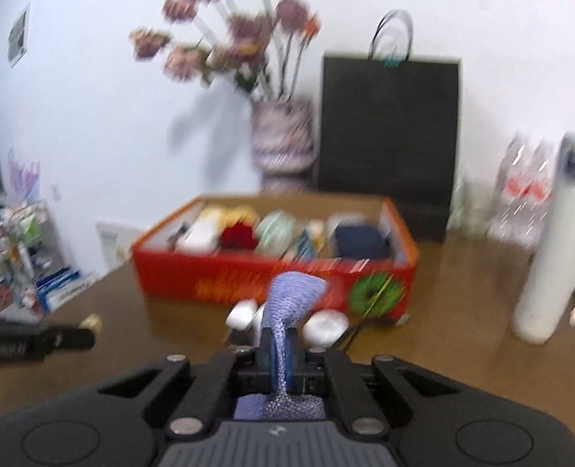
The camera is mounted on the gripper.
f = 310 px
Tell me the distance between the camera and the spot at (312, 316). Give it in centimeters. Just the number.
31.0
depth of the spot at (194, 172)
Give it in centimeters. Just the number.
81.3
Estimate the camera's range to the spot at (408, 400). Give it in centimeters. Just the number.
6.2
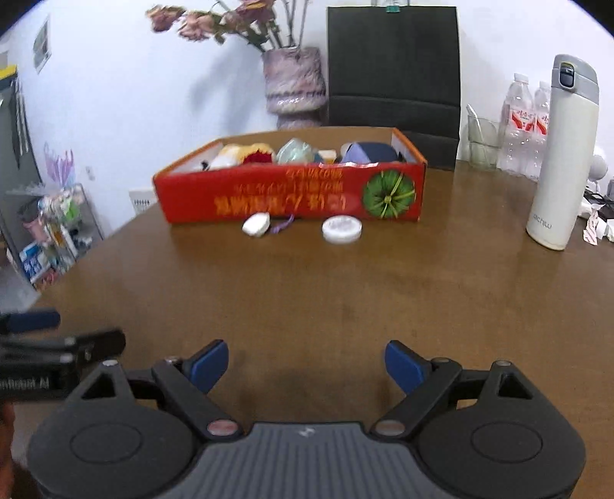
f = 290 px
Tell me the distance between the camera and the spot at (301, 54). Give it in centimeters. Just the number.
41.9
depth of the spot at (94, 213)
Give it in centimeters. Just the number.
130.8
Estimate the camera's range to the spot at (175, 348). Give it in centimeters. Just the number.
18.6
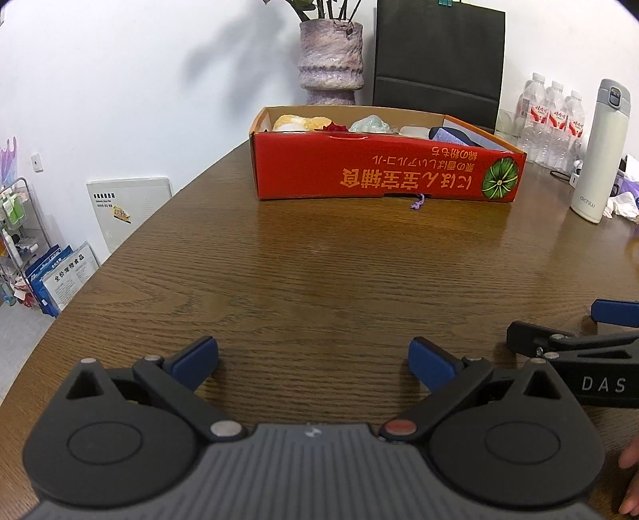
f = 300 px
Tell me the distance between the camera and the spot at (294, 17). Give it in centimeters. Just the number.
48.3
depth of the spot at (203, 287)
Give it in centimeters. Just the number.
19.2
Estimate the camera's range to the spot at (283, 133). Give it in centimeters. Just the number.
25.0
